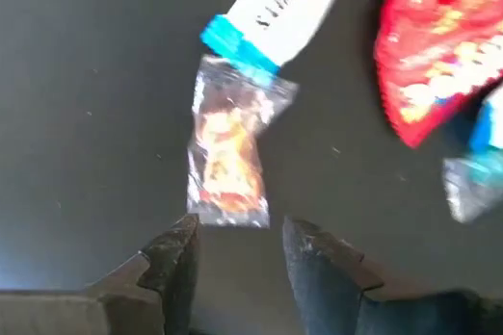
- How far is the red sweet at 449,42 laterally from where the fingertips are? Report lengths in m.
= 0.085 right
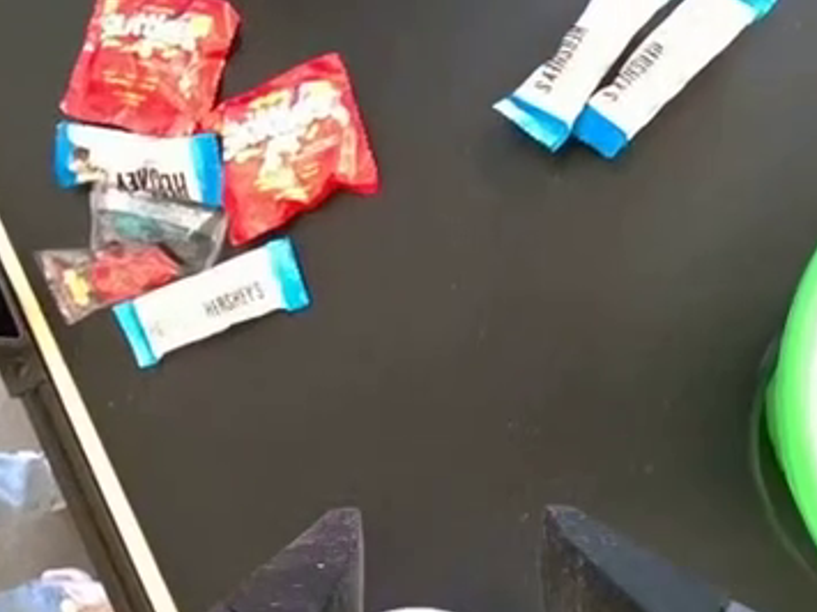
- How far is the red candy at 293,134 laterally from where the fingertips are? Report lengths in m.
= 0.058 left
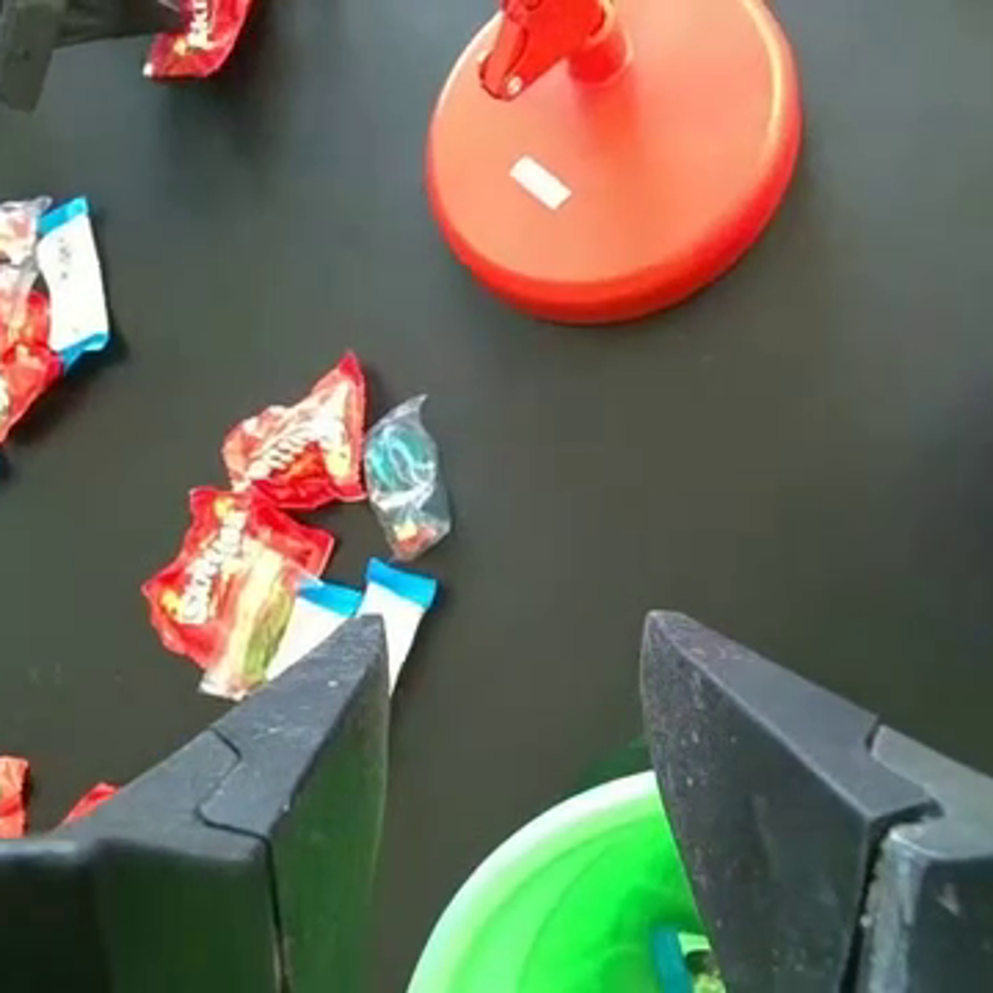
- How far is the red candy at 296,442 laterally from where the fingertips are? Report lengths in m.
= 0.075 left
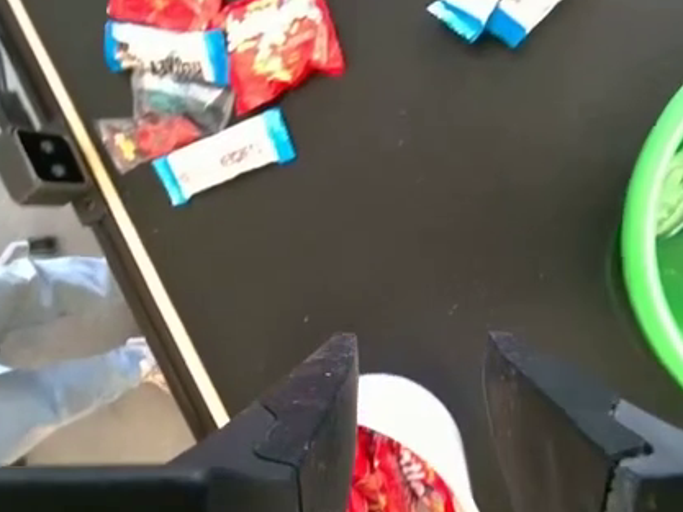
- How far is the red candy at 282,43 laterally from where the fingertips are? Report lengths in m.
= 0.072 left
